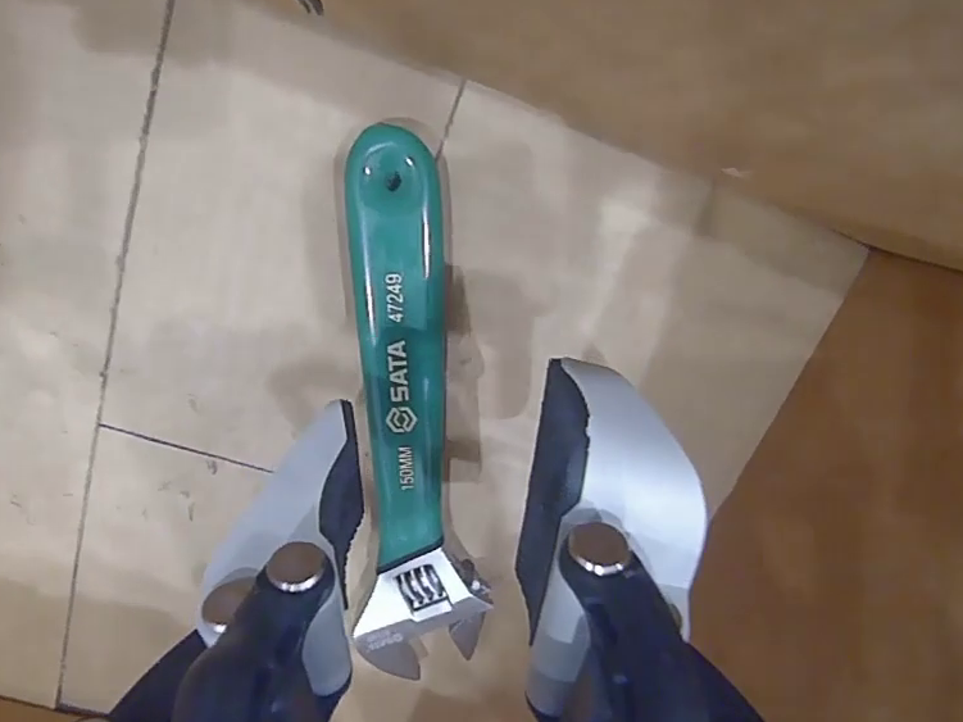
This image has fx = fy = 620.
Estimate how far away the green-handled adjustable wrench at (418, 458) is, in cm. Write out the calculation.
Actual size: about 13.4 cm
Opposite edges: (411, 133), (422, 635)
Apparent size = sqrt((422 - 411)^2 + (635 - 133)^2) = 502 px
Distance from the camera = focal length * actual size / apparent size = 620 * 13.4 / 502 = 16.5 cm
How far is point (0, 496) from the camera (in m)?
0.17
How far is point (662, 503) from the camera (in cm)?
10.0
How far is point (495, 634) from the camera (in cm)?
19.4
